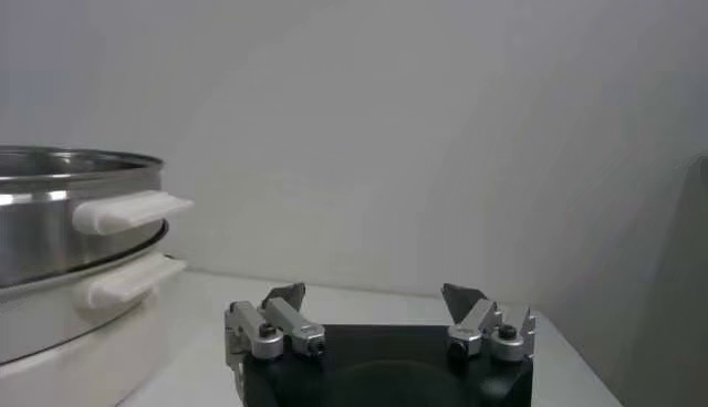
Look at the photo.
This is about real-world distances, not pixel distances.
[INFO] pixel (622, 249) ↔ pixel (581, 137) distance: 187 millimeters
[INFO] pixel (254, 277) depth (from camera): 648 millimeters
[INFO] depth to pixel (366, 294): 615 millimeters
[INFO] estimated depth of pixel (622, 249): 560 millimeters
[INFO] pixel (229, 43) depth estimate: 596 millimeters
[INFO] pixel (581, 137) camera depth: 533 millimeters
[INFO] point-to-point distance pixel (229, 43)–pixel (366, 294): 471 millimeters
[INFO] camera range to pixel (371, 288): 629 millimeters
